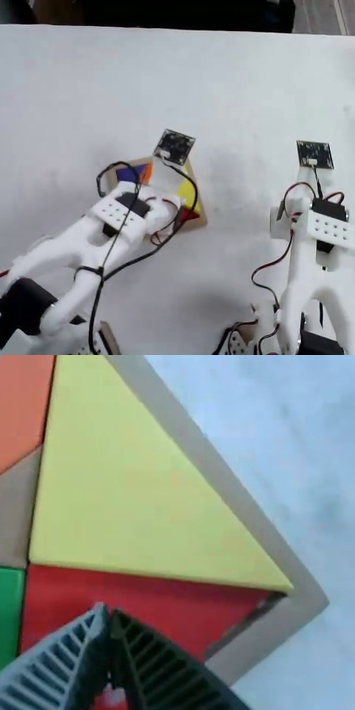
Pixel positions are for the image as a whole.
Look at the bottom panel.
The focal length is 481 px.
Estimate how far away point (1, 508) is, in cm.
12.7
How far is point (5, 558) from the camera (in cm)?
12.8
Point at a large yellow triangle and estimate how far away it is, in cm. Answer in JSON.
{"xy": [126, 487], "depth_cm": 12.9}
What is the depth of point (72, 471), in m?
0.13
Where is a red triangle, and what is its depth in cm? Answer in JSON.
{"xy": [163, 606], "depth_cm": 13.1}
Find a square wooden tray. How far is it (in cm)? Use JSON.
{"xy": [309, 596], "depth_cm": 13.3}
